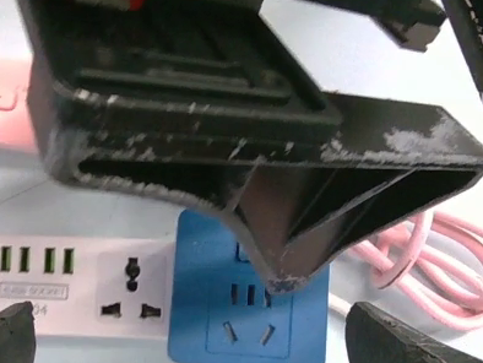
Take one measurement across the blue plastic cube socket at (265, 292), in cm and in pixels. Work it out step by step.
True span ≈ 5.8 cm
Edge pixels: (173, 286), (326, 297)
Apparent span = √((326 − 173)² + (297 − 286)²) = 153 px
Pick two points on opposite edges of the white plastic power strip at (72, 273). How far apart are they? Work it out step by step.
True span ≈ 4.9 cm
Edge pixels: (71, 336), (74, 237)
Apparent span = √((74 − 71)² + (336 − 237)²) = 99 px
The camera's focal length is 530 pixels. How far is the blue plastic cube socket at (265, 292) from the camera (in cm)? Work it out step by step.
Distance from the camera = focal length × true span ÷ apparent span = 530 × 5.8 ÷ 153 = 20.1 cm
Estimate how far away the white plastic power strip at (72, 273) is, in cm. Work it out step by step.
Distance from the camera = focal length × true span ÷ apparent span = 530 × 4.9 ÷ 99 = 26.2 cm
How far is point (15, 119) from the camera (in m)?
0.27
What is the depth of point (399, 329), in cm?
11.6
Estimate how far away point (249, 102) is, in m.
0.09
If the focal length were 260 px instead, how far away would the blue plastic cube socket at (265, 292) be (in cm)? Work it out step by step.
Distance from the camera = focal length × true span ÷ apparent span = 260 × 5.8 ÷ 153 = 9.9 cm
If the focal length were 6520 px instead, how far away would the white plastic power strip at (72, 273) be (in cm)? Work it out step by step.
Distance from the camera = focal length × true span ÷ apparent span = 6520 × 4.9 ÷ 99 = 322.7 cm
